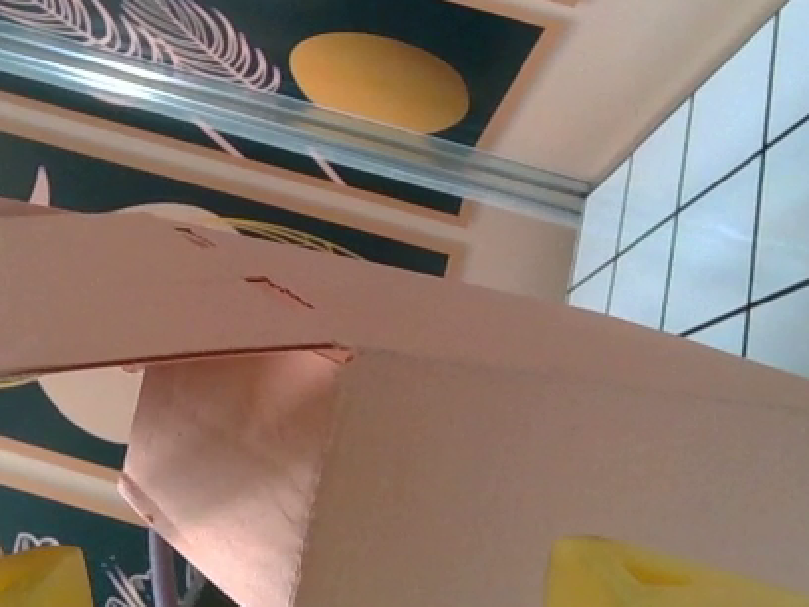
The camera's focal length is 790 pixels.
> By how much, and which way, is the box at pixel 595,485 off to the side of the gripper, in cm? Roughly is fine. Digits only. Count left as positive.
-4
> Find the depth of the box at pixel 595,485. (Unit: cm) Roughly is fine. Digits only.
12
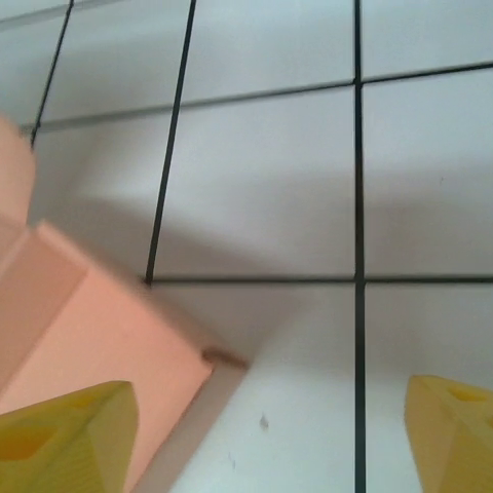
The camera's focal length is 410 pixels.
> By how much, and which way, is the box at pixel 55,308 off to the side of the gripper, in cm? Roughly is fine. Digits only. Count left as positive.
11
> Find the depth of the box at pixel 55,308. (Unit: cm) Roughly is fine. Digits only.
20
